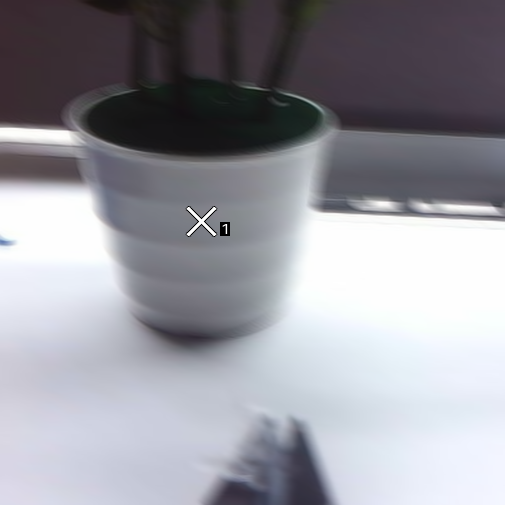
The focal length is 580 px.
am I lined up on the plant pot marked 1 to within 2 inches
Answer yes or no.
No
